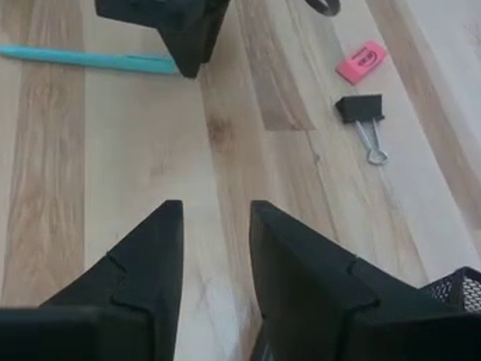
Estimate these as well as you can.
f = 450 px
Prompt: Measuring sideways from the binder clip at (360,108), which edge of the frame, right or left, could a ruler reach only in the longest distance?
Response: left

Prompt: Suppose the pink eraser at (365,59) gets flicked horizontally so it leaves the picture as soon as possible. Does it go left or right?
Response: right

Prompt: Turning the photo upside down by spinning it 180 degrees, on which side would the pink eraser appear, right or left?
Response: left

